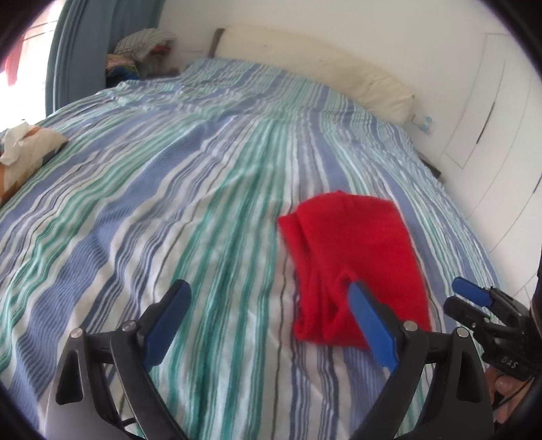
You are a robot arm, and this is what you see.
Which of point (428, 159) and point (364, 73) is at the front, depth-wise? Reply in plain English.
=> Point (364, 73) is in front.
Distance of the folded red knitted garment from the lens, in meters? Reply in plain English.
=> Looks like 0.219 m.
i need the depth for point (399, 308)
Report lengths in meters. Reply in plain English.
=> It's 0.174 m away.
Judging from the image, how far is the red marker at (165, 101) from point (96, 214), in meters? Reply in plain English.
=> I don't see a red marker.
Can you see the striped bed? True or false?
=> true
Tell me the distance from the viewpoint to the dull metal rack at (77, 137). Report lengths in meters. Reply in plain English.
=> I can't spot any dull metal rack.
